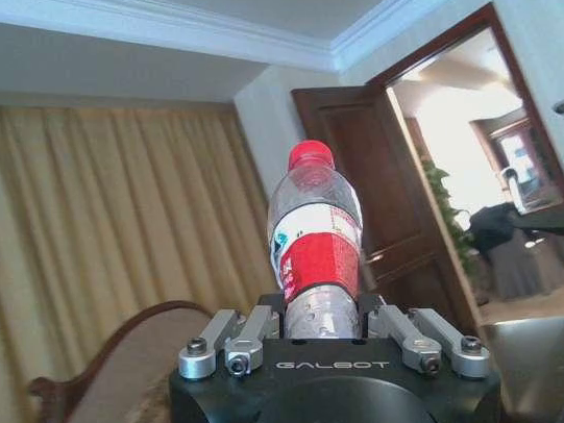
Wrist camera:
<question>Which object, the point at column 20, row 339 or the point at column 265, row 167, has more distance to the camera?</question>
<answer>the point at column 265, row 167</answer>
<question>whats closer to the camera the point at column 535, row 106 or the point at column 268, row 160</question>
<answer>the point at column 535, row 106</answer>
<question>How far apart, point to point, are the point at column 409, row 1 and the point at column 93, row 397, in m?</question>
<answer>approx. 2.78 m</answer>
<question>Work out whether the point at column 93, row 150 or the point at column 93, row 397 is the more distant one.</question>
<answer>the point at column 93, row 150</answer>
